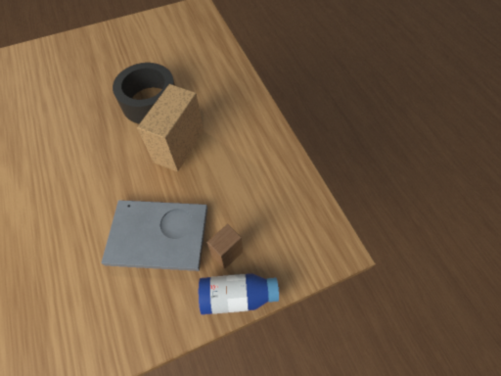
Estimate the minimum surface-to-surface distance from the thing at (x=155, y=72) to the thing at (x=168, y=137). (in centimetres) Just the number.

2.5

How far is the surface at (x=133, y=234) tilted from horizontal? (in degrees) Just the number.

0

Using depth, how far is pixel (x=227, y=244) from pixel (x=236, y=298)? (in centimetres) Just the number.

6.7

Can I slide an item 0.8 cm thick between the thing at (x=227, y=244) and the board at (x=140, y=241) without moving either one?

yes

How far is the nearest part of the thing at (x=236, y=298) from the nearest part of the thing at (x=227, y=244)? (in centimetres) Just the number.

1.5

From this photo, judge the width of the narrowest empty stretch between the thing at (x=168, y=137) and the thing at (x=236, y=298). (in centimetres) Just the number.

18.8

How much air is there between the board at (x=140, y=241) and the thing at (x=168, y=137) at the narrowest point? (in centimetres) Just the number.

6.3

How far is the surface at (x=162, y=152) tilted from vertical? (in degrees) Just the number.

0

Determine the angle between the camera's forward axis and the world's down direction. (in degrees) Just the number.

28

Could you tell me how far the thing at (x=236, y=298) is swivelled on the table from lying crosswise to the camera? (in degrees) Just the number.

5

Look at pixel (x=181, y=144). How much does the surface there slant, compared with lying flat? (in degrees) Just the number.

90

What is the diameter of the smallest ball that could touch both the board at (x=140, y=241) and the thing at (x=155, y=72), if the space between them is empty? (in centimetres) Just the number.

15.9

